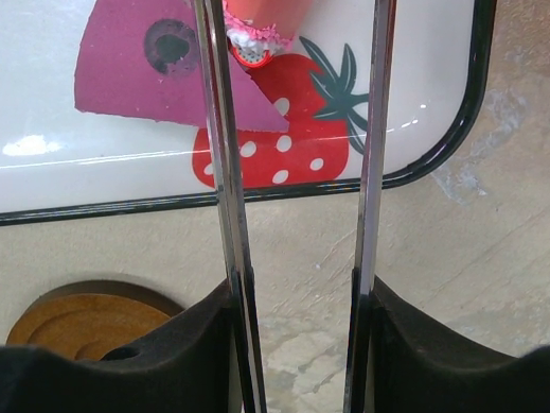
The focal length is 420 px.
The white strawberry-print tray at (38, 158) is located 13 cm from the end effector's fingertips.
